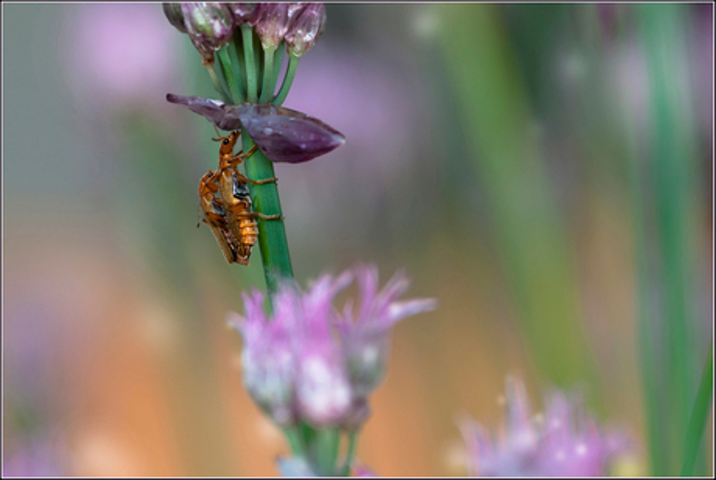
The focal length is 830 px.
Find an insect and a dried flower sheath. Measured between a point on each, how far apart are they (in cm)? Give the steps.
Insect: at (231, 203), depth ≈ 7.1 cm
Dried flower sheath: at (270, 128), depth ≈ 5.7 cm
Gap across the image ≈ 0.7 cm
Depth gap = 7.1 - 5.7 = 1.4 cm
Straight-line distance = sqrt(gap across the image^2 + depth gap^2) = sqrt(0.7^2 + 1.4^2) = 1.6 cm
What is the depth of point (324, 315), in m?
0.060
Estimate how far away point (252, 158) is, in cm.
6.0
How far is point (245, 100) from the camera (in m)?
0.059
